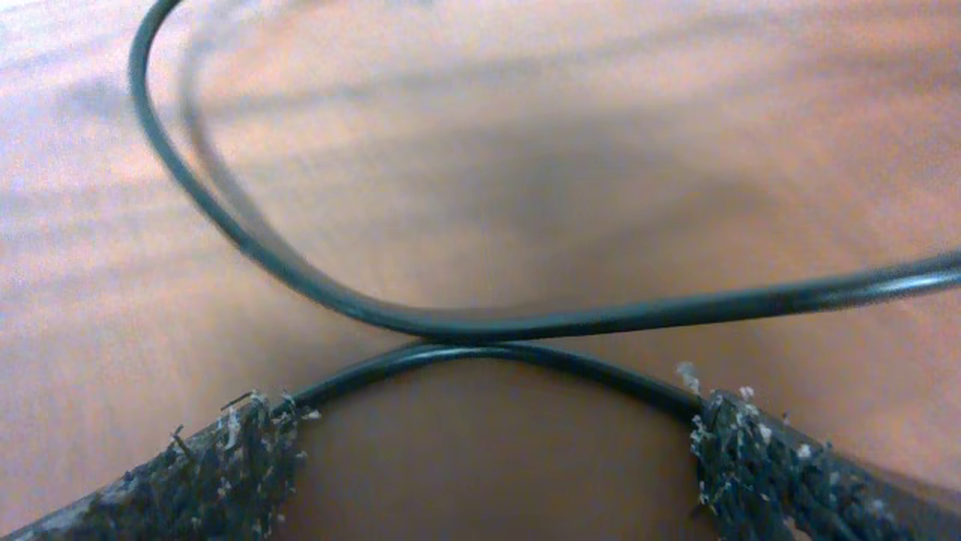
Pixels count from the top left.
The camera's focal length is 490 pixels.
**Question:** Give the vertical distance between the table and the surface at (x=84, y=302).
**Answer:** Around 0.00 meters

